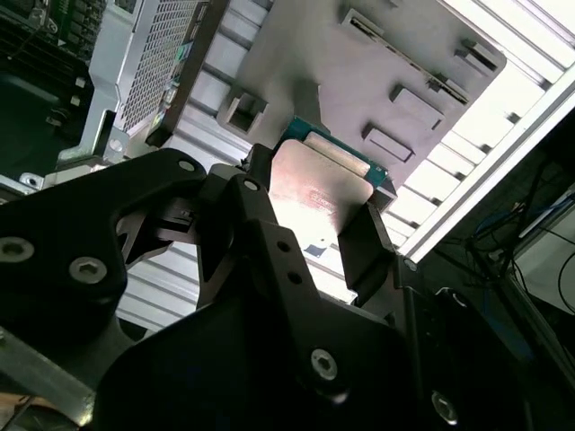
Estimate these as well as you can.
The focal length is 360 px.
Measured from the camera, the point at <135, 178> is 94 millimeters away.
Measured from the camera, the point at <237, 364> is 66 millimeters away.
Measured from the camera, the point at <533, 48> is 336 millimeters away.
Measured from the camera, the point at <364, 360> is 77 millimeters away.
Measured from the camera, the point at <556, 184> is 1259 millimeters away.
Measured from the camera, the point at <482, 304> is 1662 millimeters away.
